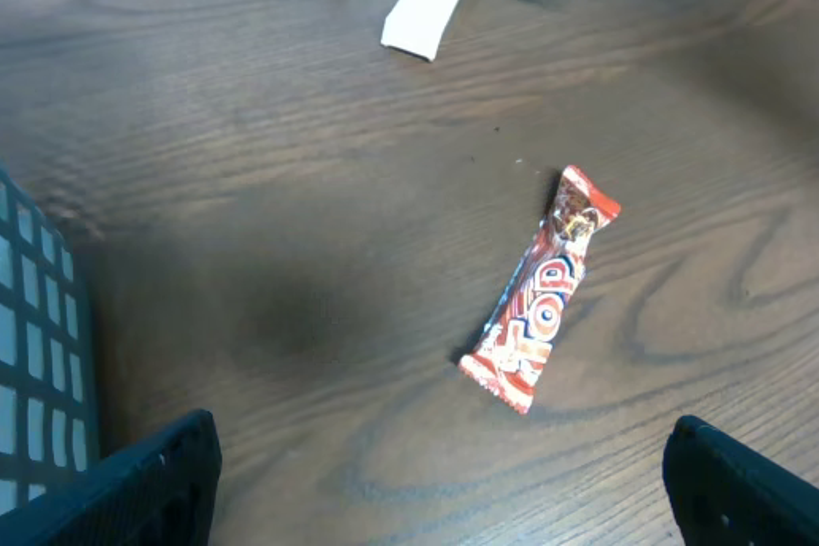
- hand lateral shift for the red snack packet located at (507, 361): 4 centimeters right
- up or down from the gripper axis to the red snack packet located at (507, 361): down
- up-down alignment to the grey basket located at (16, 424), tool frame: 8 centimeters down
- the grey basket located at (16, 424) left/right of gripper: left
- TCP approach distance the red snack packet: 21 centimeters
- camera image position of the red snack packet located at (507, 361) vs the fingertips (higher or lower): higher
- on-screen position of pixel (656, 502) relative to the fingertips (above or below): below
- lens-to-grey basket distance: 20 centimeters
